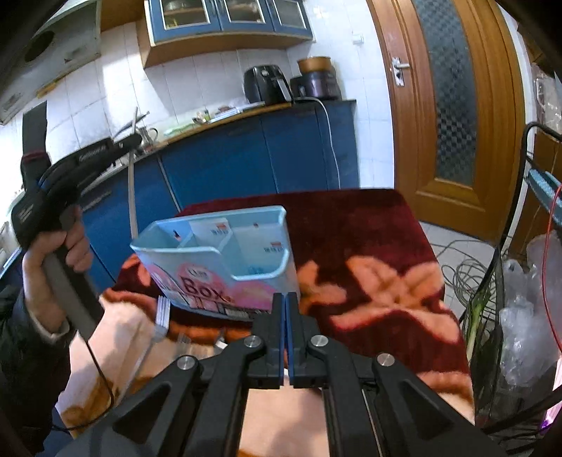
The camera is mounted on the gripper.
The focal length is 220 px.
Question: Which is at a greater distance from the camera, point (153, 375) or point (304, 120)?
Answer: Point (304, 120).

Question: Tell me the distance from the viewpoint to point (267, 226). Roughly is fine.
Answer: 22 centimeters.

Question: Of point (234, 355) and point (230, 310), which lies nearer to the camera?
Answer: Point (234, 355).

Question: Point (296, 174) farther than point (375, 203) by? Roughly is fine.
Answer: 71 centimeters.

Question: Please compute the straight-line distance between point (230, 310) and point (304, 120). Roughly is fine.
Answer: 106 centimeters.

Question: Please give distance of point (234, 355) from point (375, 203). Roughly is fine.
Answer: 39 centimeters.

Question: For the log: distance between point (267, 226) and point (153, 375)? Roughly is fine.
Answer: 22 centimeters.

